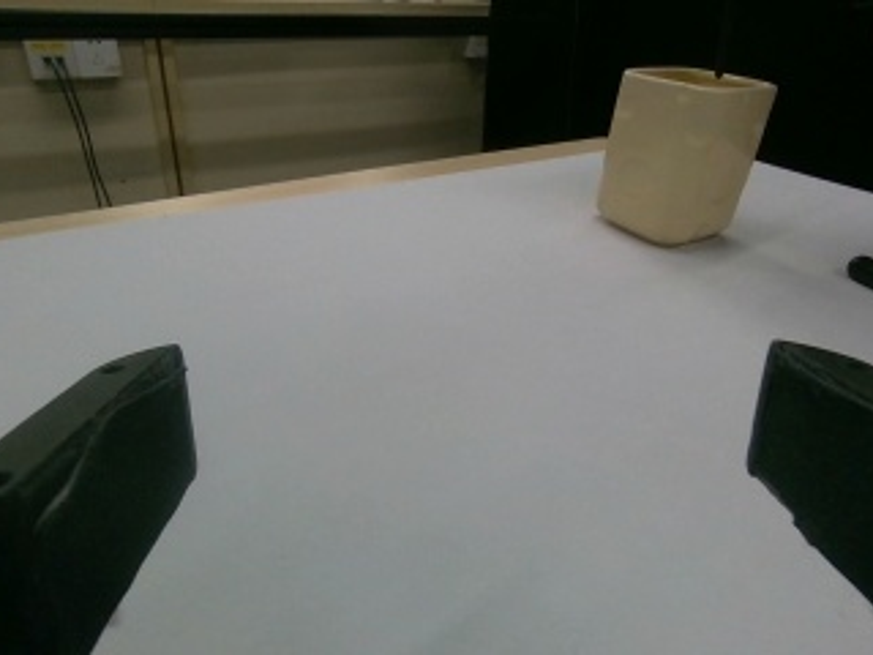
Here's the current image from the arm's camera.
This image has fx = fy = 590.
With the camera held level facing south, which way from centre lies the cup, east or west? west
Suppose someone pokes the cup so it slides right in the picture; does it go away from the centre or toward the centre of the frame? away from the centre
